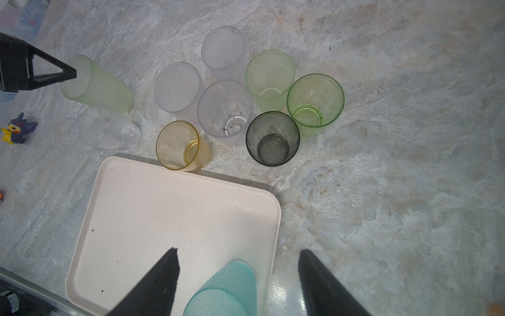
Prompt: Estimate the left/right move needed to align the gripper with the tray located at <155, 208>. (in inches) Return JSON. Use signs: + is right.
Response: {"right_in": -6.3}

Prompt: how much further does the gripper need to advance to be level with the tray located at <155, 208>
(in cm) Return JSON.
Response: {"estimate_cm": 20.6}

